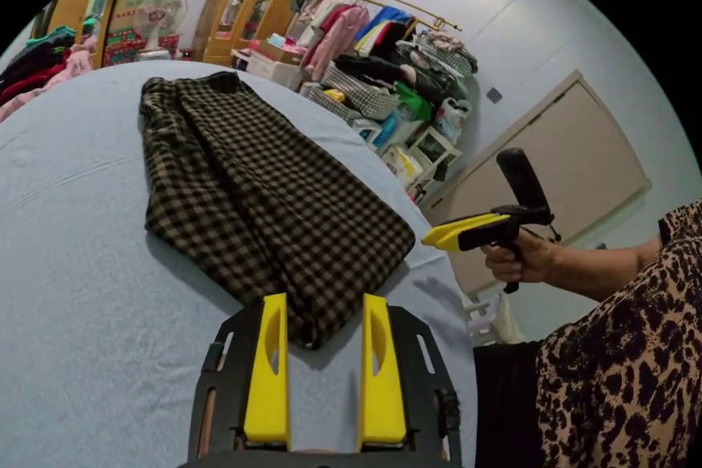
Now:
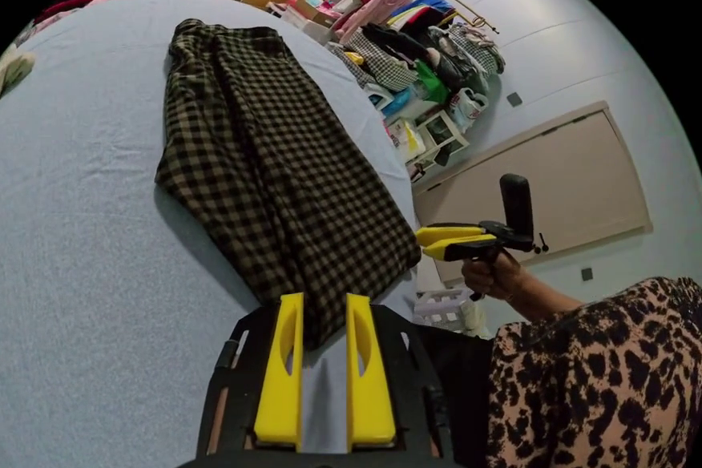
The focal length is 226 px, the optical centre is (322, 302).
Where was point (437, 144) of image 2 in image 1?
[433, 162]
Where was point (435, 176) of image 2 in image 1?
[436, 192]
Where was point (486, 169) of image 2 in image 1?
[483, 174]
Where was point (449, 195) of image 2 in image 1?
[453, 208]
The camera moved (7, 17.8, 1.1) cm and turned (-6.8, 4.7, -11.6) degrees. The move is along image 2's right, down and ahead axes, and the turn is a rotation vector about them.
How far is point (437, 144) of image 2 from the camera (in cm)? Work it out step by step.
In image 1: (433, 162)
Lens distortion: too large to triangulate
Depth: about 154.4 cm
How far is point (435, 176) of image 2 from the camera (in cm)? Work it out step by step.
In image 1: (436, 192)
Lens distortion: too large to triangulate
Depth: about 199.5 cm
